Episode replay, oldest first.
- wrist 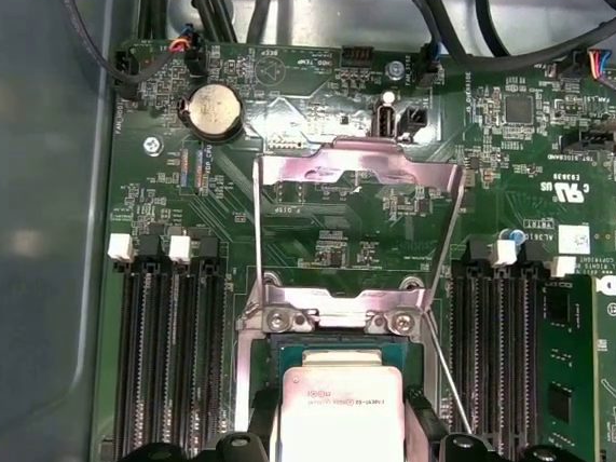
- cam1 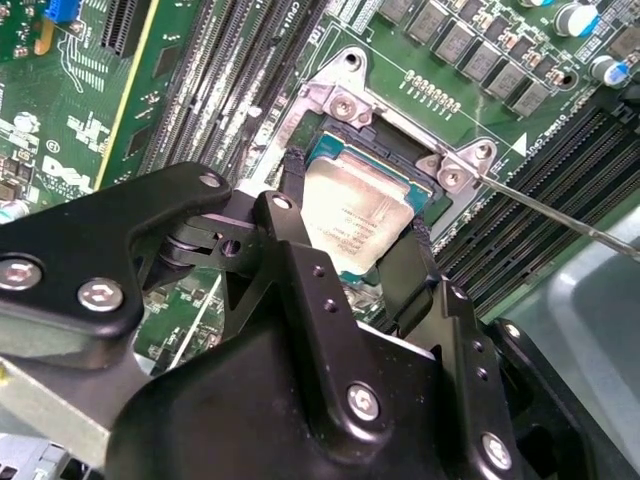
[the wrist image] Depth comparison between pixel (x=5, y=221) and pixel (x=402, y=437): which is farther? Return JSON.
{"value": "pixel (x=402, y=437)"}
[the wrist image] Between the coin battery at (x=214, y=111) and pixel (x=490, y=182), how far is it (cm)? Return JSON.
{"value_cm": 11.2}
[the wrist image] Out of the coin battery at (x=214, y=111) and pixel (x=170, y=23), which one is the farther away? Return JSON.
{"value": "pixel (x=170, y=23)"}
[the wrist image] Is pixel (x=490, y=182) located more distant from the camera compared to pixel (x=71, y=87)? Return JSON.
{"value": true}
